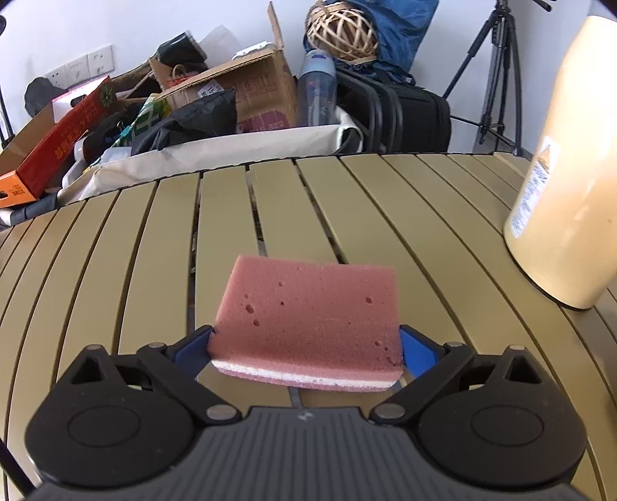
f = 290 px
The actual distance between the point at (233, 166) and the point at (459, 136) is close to 38.4 in.
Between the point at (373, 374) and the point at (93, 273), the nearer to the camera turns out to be the point at (373, 374).
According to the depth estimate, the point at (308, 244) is 9.6 in from the camera.
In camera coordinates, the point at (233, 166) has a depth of 13.9 in.
